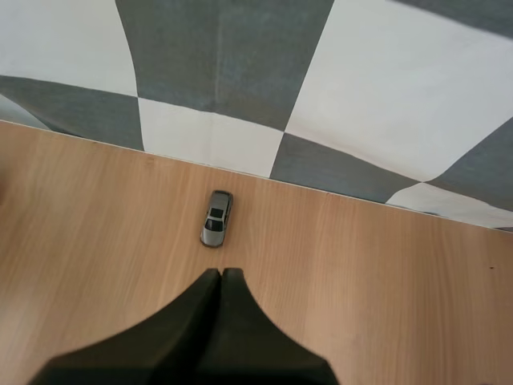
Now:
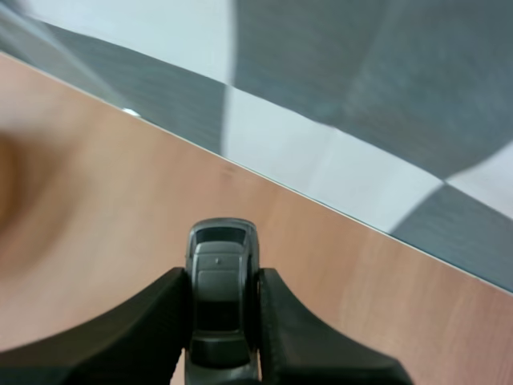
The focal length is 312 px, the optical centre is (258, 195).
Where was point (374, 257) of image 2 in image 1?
[264, 195]
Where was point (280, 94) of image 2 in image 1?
[172, 97]
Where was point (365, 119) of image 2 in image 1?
[228, 102]
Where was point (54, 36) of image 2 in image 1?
out of view
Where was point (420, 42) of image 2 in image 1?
[236, 56]
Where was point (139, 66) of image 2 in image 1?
[63, 93]
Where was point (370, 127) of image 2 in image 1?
[232, 107]
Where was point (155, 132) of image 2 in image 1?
[84, 143]
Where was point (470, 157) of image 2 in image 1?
[286, 113]
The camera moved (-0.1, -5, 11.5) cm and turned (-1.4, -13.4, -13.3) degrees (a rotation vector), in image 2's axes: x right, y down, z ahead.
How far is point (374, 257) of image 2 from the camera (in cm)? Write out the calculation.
Same point in image 1: (264, 195)
Lens distortion: small
With the camera's turn undone = (264, 195) rotated by (1.4, 13.4, 13.3) degrees = (339, 197)
Shift in y = 197 - 257 = -60 px
Pixels from centre = 197 - 195 = 2 px
Depth = (focal length * move down - pixels from centre * move ahead) / shift = (312 * (-5) - 2 * 11.5) / (-60) = (-1560 - 23) / (-60) = -1583 / (-60) = 26.4 cm
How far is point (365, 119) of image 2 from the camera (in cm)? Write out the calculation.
Same point in image 1: (228, 102)
Lens distortion: small
With the camera's turn undone = (228, 102) rotated by (1.4, 13.4, 13.3) degrees = (324, 96)
Shift in x = 324 - 365 = -41 px
Pixels from centre = 324 - 258 = 66 px
Depth = (focal length * move right - pixels from centre * move ahead) / shift = (312 * (-0.1) - 66 * 11.5) / (-41) = (-31.2 - 759) / (-41) = -790.2 / (-41) = 19.3 cm
